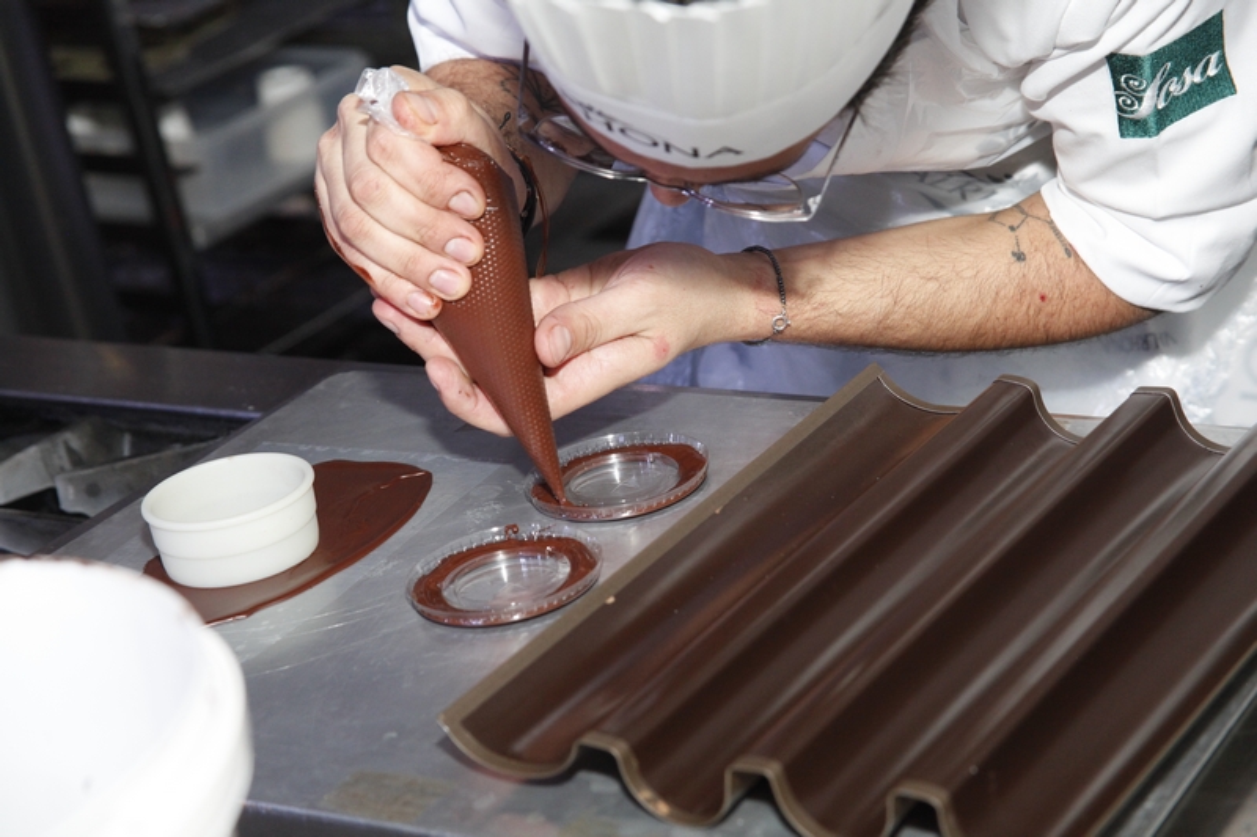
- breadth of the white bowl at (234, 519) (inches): 4
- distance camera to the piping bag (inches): 43
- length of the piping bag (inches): 10
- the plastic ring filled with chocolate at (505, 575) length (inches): 4
